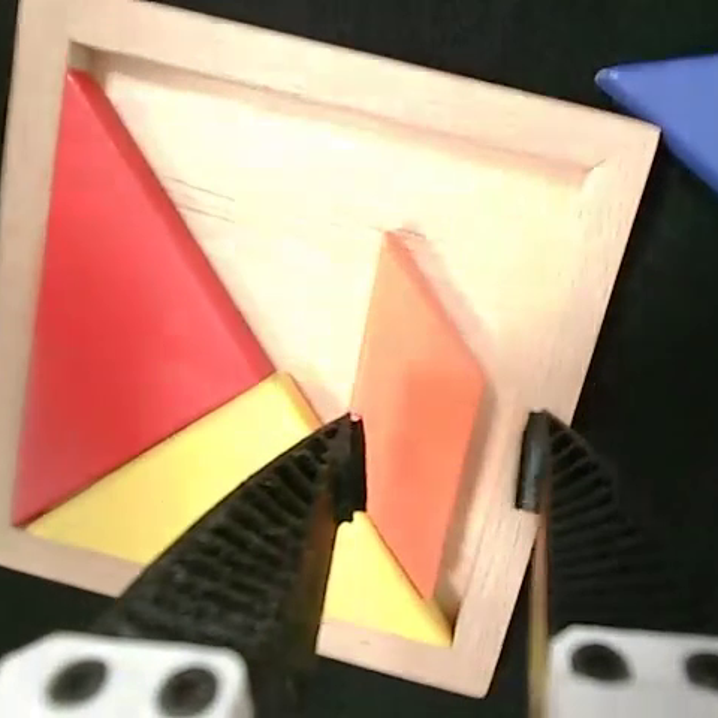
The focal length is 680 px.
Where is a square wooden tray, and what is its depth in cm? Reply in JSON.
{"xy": [337, 75], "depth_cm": 13.3}
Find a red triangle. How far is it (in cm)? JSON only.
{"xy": [112, 331], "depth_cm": 14.5}
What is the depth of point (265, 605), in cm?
8.6
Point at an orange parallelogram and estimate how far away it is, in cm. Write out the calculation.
Position in the image: (419, 389)
Endpoints: (355, 406), (474, 429)
Size in the image = sqrt((474 - 355)^2 + (429 - 406)^2) = 121 px
Physical size ≈ 2.6 cm
Depth = focal length * physical size / size in the image = 680 * 2.6 / 121 = 14.6 cm
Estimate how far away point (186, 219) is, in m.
0.143
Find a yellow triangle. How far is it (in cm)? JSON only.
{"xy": [186, 479], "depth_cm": 15.0}
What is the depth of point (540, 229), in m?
0.137
